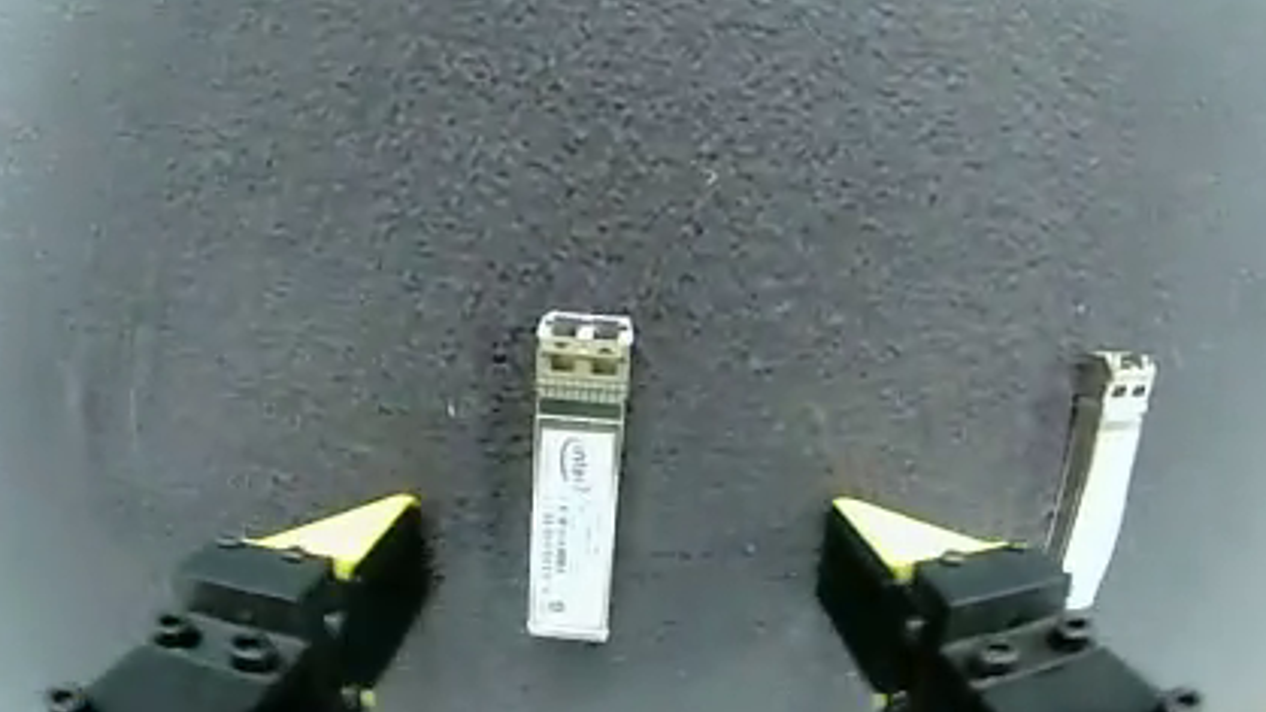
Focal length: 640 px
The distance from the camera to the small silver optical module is 0.09 m.
